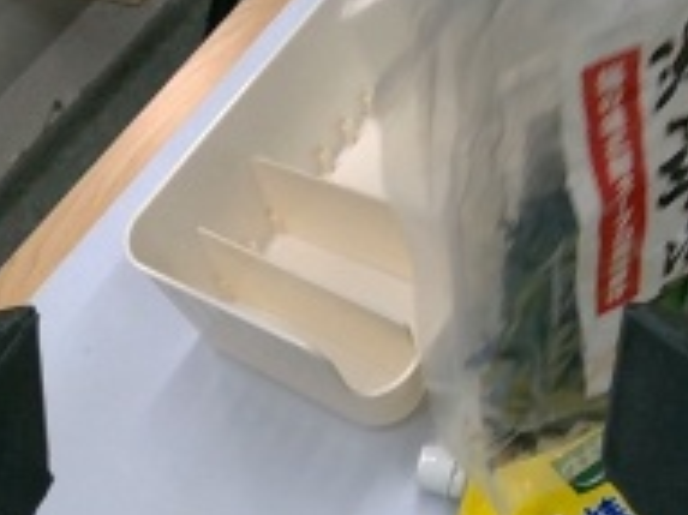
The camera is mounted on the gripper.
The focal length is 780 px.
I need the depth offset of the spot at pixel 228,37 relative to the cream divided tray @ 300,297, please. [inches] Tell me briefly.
9.2 inches behind.
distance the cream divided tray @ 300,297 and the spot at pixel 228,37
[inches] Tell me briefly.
Best guess: 12.1 inches.
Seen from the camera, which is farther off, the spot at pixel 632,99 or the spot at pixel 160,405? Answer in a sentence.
I think the spot at pixel 160,405.
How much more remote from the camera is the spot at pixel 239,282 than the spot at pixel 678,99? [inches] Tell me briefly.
8.7 inches more distance.
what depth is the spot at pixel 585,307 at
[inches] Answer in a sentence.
It's about 8.3 inches away.
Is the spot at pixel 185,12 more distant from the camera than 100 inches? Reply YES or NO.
NO
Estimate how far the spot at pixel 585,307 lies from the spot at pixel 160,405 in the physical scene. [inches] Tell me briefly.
~10.1 inches
